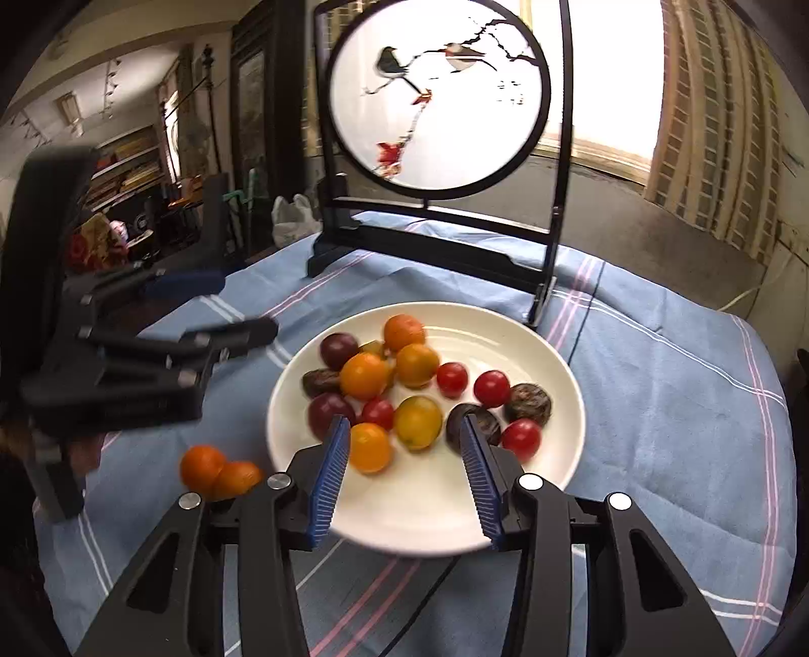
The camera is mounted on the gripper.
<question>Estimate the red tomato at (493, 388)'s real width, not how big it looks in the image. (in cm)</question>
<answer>I'd say 3.0 cm.</answer>
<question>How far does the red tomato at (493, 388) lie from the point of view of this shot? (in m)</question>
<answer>It's roughly 0.243 m from the lens.</answer>
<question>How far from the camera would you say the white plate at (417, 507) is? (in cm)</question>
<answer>The white plate at (417, 507) sits about 19.4 cm away.</answer>
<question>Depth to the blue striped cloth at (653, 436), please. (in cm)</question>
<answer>Maybe 21.8 cm.</answer>
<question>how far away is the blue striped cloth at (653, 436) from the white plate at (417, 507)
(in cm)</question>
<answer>Estimated: 23.0 cm.</answer>
